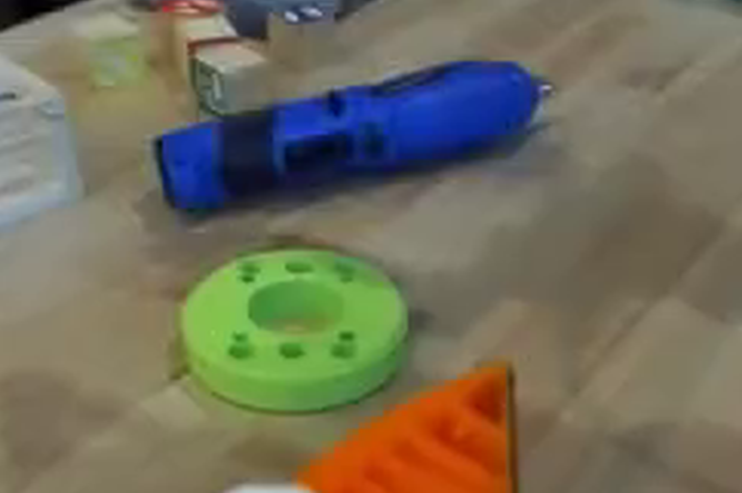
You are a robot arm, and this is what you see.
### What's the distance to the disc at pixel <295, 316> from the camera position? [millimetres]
about 459 mm

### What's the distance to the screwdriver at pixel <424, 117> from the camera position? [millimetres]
about 553 mm

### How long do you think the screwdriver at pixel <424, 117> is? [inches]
about 7.9 in

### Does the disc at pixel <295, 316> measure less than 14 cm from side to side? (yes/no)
yes

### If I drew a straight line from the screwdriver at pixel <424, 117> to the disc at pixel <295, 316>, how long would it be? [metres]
about 0.146 m

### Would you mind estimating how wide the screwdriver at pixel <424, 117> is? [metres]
about 0.041 m

